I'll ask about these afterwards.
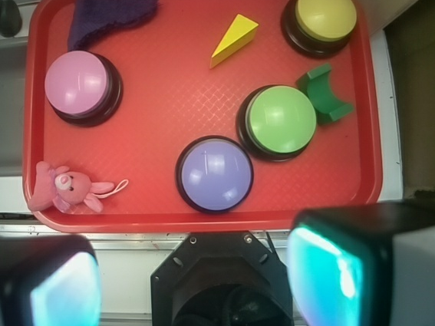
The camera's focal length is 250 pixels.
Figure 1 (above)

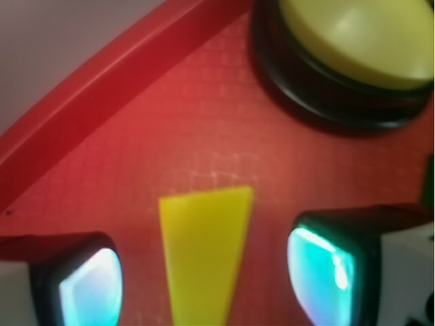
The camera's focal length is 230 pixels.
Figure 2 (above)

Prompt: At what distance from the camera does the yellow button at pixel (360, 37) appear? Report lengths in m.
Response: ~0.064 meters.

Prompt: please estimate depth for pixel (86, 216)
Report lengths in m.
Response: ~0.093 meters.

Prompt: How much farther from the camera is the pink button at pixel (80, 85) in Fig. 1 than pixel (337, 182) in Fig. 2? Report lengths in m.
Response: 0.164 meters.

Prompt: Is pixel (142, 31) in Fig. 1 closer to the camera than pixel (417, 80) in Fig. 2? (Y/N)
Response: N.

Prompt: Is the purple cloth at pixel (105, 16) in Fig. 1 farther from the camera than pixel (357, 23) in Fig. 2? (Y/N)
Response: Y.

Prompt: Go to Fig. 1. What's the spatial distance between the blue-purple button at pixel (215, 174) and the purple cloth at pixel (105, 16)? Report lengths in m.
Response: ~0.228 meters.

